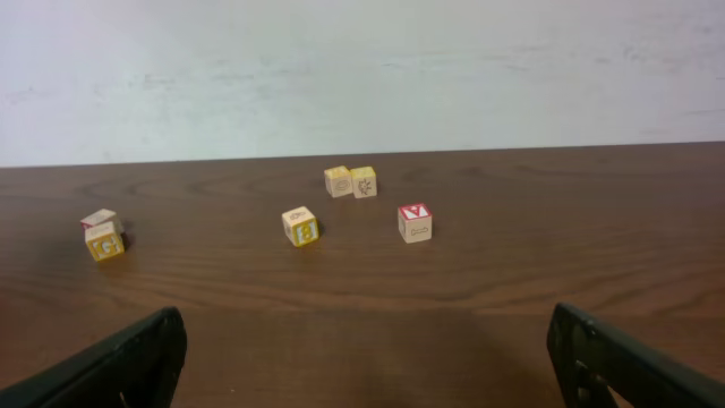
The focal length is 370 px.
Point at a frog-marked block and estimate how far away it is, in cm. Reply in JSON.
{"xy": [298, 219], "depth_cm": 39.7}
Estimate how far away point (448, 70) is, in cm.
52.1
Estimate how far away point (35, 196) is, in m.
0.58
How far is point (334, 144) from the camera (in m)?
0.60
